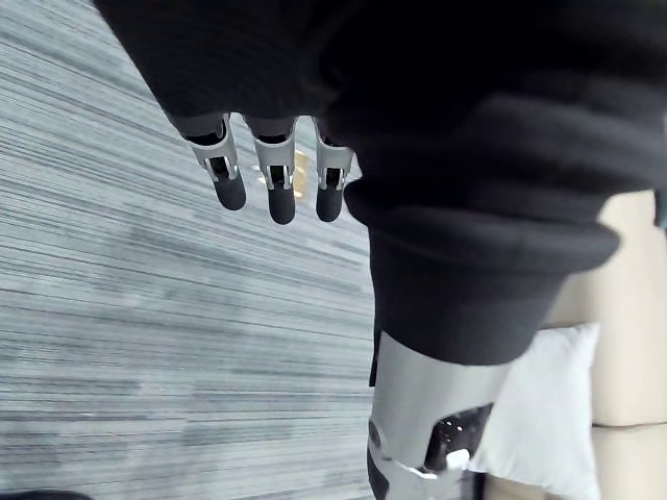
What's the range from the camera to point (327, 333)? A rough figure will do. 68 centimeters, roughly.
Tell me the distance from the camera to point (204, 224). A rough figure will do. Estimated at 56 centimeters.
Give the 3D distance separating point (314, 311) and point (5, 391). A rough figure will do. Around 46 centimeters.
For point (65, 135) and point (570, 416), whose distance to the camera is larger? Point (570, 416) lies farther out.
Give the depth of point (314, 311) relative to the camera. A rough figure will do. 66 centimeters.
If I drew a straight line from point (204, 224) to point (108, 292), how long would it be? A rough figure will do. Straight line: 18 centimeters.
